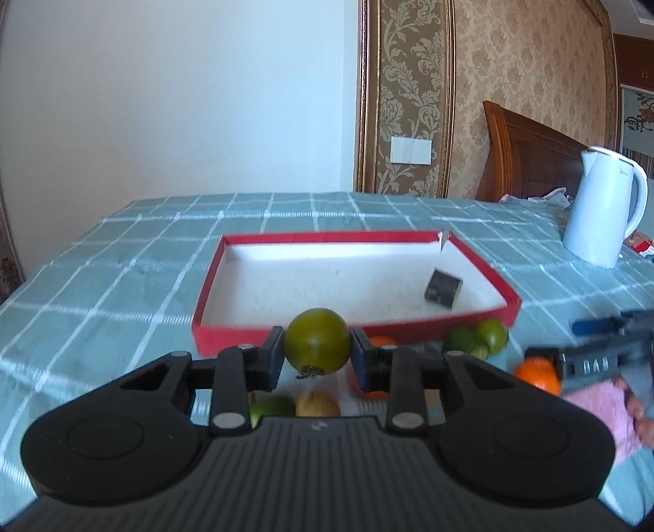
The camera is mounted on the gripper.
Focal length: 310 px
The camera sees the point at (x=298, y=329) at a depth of 13.7 centimetres.
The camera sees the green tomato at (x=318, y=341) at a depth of 13.1 centimetres.
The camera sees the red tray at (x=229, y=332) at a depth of 21.8 centimetres.
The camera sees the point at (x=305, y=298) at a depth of 31.5 centimetres.
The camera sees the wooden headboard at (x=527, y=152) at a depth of 109.7 centimetres.
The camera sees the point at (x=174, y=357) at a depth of 8.9 centimetres.
